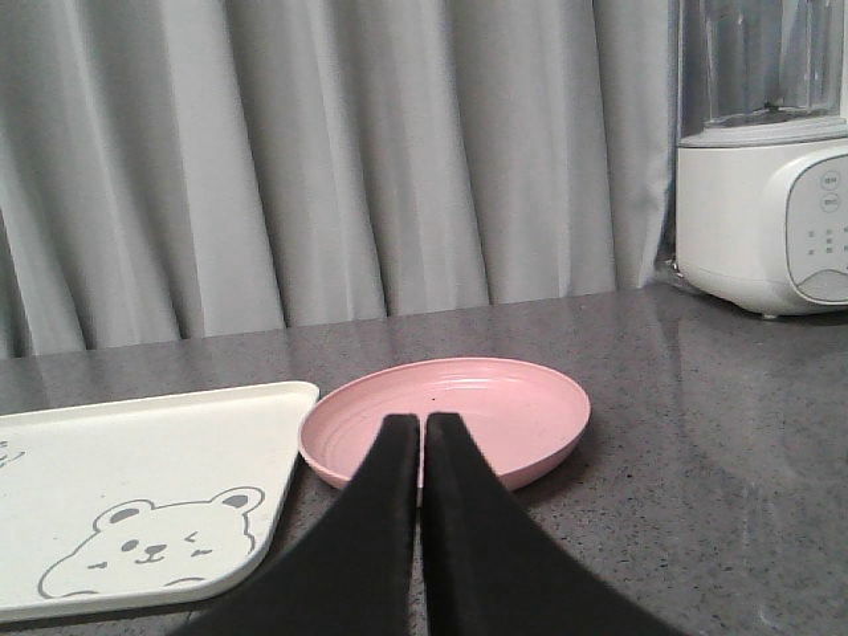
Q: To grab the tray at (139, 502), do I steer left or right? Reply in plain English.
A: Relative to my fingers, the tray at (139, 502) is on my left.
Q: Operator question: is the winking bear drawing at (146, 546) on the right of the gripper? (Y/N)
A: N
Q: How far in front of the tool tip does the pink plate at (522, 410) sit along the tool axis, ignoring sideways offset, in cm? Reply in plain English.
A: In the pointing direction, the distance still to close between the jaws and the pink plate at (522, 410) is 32.3 cm.
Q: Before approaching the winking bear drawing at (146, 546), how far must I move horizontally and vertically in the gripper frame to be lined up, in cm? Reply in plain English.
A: In gripper coordinates, pointing the fingers straight at the winking bear drawing at (146, 546) calls for a shift of 15.6 cm left and 19.7 cm down.
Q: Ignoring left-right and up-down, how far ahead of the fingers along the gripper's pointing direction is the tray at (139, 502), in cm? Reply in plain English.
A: The tray at (139, 502) lies ahead of the gripper tips, along the gripper axis, by 25.2 cm.
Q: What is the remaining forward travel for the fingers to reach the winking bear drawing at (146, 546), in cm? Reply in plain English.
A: Only counting the approach direction, the winking bear drawing at (146, 546) is forward of the fingertip plane by 20.1 cm.
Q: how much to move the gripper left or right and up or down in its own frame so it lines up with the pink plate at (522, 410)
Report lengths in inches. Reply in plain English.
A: The in-plane displacement from the gripper axis to the pink plate at (522, 410) amounts to 3.0 in right and 7.2 in down.
